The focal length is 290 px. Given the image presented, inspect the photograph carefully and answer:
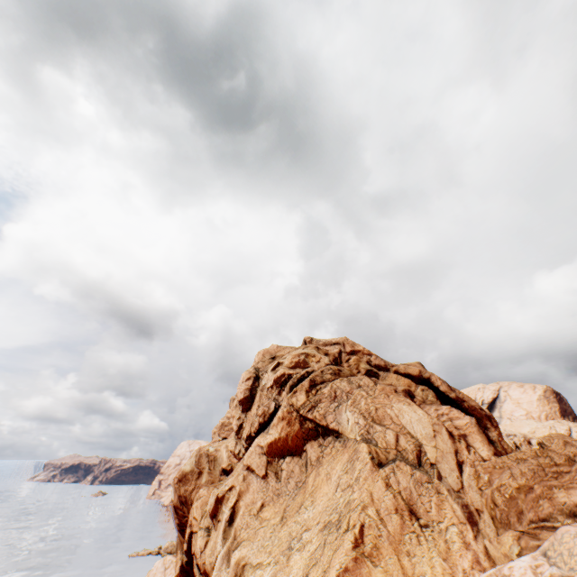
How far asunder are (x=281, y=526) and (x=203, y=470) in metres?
20.9

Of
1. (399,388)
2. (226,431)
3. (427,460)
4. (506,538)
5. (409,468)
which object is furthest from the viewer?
(226,431)

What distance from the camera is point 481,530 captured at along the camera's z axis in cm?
1869

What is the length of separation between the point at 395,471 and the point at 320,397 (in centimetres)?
820

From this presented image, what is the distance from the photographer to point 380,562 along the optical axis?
1617 cm

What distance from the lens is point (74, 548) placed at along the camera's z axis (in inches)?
3123

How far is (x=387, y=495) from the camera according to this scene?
62.3ft

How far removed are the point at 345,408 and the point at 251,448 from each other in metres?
8.69

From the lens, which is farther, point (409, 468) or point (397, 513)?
point (409, 468)

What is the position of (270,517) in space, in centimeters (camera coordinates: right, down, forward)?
(-130, 1608, 2030)

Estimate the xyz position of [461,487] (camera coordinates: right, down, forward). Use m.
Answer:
(12.71, 14.63, 21.23)

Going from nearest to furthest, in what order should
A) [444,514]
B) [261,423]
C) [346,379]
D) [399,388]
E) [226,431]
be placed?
[444,514]
[261,423]
[346,379]
[399,388]
[226,431]

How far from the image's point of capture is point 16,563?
69312mm

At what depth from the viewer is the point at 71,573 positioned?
64.5 m

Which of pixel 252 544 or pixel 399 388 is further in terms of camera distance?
pixel 399 388

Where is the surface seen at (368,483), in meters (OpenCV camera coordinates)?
(5.38, 13.15, 19.44)

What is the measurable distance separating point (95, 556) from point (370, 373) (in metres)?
93.3

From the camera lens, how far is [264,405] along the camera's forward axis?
26.9m

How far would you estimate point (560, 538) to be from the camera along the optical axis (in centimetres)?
1382

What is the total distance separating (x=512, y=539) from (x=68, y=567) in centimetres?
9678

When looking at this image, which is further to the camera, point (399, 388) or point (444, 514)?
point (399, 388)

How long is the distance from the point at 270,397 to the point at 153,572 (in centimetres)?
4063

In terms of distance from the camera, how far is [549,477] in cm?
1908
